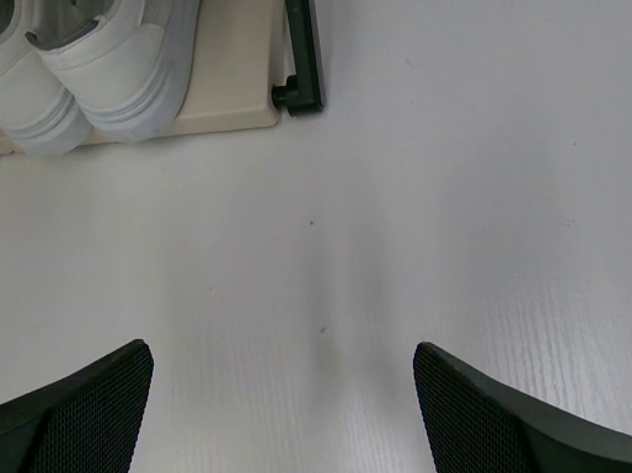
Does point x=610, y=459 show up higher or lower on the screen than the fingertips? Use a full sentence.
Point x=610, y=459 is lower in the photo.
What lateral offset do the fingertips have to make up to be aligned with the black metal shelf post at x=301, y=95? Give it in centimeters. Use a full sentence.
Centering the tool tip on the black metal shelf post at x=301, y=95 calls for a sideways translation of 1.0 centimeters right.
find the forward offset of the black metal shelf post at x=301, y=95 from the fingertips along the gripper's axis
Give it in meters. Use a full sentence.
Only counting the approach direction, the black metal shelf post at x=301, y=95 is forward of the fingertip plane by 0.212 meters.
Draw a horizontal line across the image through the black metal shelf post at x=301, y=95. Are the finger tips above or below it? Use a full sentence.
The finger tips appear below the black metal shelf post at x=301, y=95 in the image.
